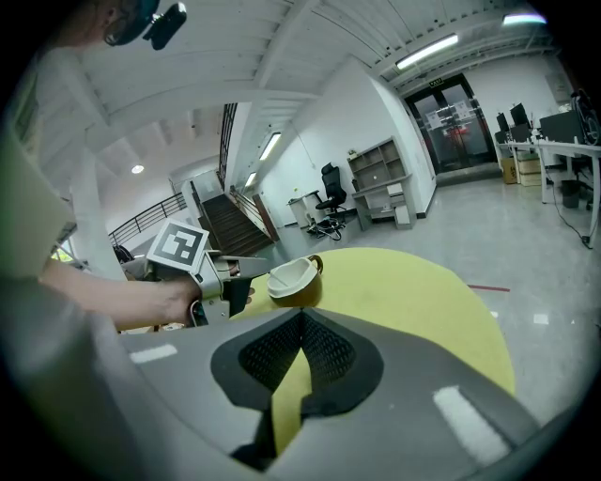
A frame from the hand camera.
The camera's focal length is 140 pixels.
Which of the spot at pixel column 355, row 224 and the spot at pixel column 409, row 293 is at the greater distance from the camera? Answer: It would be the spot at pixel column 355, row 224.
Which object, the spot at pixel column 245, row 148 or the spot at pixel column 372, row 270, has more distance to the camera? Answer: My answer is the spot at pixel column 245, row 148.
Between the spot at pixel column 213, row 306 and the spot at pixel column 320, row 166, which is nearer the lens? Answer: The spot at pixel column 213, row 306, by the look of it.
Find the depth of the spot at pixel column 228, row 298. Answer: About 19.6 centimeters from the camera.
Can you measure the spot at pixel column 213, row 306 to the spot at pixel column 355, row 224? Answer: Around 239.5 centimeters, point to point.
